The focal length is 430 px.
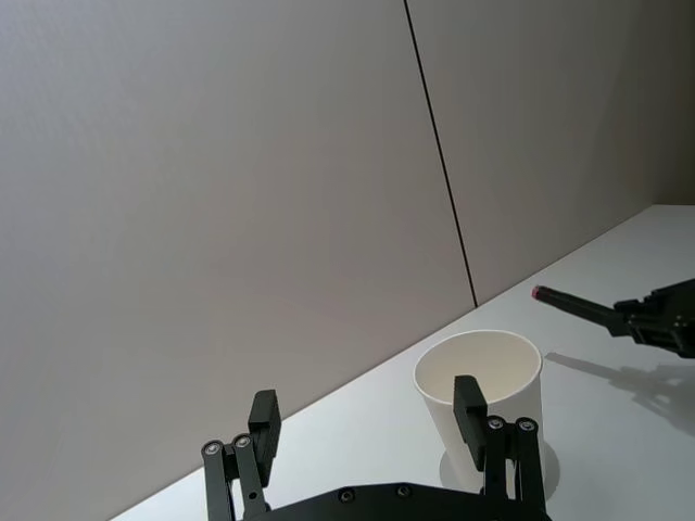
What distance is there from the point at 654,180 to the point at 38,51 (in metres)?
0.914

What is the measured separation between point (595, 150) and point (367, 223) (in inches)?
17.04

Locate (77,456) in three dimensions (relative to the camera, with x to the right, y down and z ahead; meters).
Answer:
(-0.256, 0.191, 0.399)

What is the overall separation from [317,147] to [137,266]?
223 millimetres

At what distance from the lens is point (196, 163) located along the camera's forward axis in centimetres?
41.8

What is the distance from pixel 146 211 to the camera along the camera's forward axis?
0.403 m

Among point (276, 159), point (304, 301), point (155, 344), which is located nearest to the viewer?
point (155, 344)

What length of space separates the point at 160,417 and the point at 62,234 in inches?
7.90

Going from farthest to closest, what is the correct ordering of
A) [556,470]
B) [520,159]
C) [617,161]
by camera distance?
[617,161] → [520,159] → [556,470]

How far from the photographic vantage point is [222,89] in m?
0.421

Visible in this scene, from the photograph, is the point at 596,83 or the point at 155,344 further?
the point at 596,83

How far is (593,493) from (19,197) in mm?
508

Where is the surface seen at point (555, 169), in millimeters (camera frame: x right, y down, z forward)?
(316, -129, 652)

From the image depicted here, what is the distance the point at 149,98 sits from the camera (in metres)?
0.392

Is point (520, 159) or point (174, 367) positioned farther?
point (520, 159)

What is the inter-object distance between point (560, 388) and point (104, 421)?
1.455ft

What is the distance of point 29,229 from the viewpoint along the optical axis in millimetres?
362

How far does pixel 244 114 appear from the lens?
43.4 centimetres

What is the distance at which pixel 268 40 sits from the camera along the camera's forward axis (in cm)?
43.5

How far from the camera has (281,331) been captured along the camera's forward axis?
0.483 metres

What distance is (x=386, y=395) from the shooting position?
0.489 meters

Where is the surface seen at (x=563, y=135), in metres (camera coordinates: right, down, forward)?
(0.325, -0.181, 0.647)

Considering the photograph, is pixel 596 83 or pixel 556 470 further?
pixel 596 83
